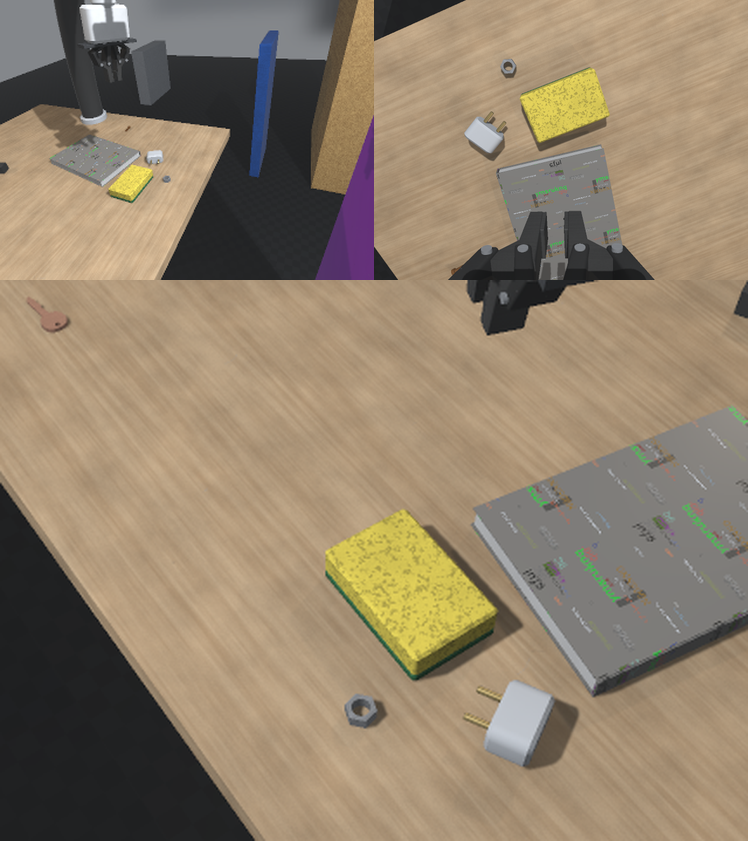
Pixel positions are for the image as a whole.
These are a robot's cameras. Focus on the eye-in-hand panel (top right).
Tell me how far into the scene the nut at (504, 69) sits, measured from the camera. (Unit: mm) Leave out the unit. 373
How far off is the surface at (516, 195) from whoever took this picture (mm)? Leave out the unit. 413
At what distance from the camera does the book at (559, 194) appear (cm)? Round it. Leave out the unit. 42
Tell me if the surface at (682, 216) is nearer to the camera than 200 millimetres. no
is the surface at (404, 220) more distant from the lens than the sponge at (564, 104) yes
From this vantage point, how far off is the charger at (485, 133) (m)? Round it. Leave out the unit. 0.38
